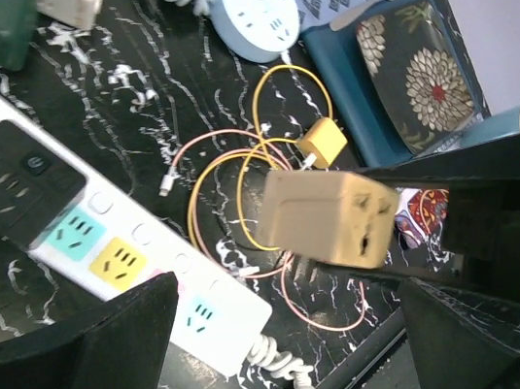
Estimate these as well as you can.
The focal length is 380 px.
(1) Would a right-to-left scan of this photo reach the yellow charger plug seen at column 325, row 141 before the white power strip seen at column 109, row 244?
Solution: yes
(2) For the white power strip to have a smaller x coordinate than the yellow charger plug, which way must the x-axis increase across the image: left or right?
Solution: right
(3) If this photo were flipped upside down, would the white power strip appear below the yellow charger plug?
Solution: no
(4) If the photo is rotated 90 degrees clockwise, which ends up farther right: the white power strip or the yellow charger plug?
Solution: the yellow charger plug
